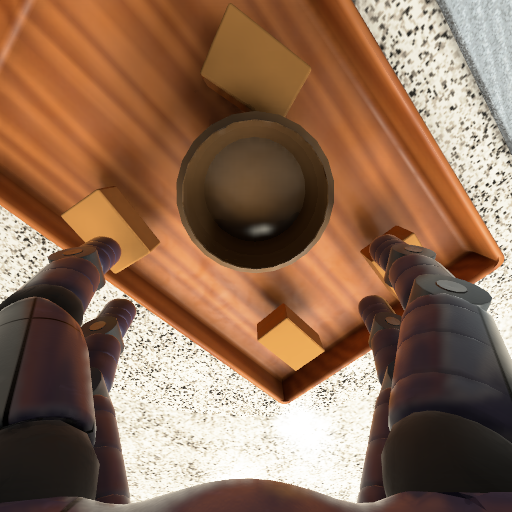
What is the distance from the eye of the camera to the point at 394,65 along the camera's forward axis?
198mm

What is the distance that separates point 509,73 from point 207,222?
28.5 cm

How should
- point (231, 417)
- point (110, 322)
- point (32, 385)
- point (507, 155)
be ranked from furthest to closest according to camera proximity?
point (231, 417)
point (507, 155)
point (110, 322)
point (32, 385)

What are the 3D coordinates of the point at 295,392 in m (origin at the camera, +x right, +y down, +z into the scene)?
(0.051, 0.178, 0.298)

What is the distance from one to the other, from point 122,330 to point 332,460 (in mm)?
489

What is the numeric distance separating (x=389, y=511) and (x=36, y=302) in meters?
0.093

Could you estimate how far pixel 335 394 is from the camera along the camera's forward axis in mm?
354

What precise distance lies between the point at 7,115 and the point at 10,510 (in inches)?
11.71

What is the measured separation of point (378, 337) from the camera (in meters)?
0.125

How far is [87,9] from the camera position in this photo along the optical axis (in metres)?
0.175

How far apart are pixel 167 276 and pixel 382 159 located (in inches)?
10.01

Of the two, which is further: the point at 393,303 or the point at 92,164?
the point at 393,303

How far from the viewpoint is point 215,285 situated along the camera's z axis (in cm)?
26.8

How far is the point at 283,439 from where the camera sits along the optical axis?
395mm

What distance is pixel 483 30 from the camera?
183 mm

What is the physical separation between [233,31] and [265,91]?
36 millimetres

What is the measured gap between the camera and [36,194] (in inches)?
8.84

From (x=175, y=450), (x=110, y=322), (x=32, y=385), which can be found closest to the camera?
(x=32, y=385)

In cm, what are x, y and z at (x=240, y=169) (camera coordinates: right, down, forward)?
(-1.3, -7.0, 18.6)

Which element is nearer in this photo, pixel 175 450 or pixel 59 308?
pixel 59 308

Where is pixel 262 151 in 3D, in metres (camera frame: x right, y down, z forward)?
(0.005, -0.083, 0.182)

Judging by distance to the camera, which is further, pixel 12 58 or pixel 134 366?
pixel 134 366

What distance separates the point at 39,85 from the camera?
19.2cm
